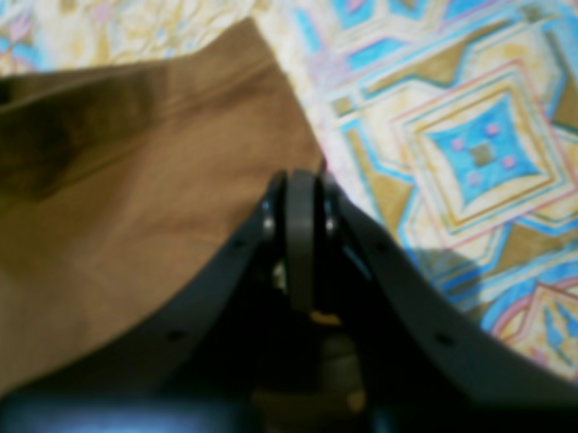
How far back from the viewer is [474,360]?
50mm

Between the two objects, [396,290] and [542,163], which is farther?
[542,163]

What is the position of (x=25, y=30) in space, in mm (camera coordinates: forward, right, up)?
(126, -97, 68)

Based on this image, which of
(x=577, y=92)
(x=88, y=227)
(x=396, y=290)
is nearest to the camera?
(x=396, y=290)

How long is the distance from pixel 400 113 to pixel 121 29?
0.103m

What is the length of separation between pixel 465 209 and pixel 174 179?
0.104 meters

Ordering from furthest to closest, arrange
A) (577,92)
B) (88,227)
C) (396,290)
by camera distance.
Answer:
(88,227) → (577,92) → (396,290)

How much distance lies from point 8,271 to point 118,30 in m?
0.106

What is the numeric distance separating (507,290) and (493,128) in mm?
53

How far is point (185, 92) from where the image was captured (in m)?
0.121

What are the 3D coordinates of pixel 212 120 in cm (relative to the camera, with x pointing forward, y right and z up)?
(12.3, -2.8, 3.5)

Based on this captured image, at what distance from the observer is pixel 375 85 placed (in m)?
0.108

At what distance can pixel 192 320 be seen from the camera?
62 millimetres

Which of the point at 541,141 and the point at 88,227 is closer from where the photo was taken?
the point at 541,141

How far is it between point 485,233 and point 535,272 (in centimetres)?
2.0

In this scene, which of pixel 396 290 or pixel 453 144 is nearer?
pixel 396 290

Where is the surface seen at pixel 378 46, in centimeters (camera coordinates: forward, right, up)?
(10.8, 3.0, 5.7)

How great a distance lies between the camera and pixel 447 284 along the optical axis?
104 mm

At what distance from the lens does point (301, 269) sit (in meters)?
0.094

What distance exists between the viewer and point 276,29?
11.3 cm

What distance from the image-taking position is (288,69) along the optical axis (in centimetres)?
11.2

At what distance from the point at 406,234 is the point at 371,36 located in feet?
0.220

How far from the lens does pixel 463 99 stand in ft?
0.343
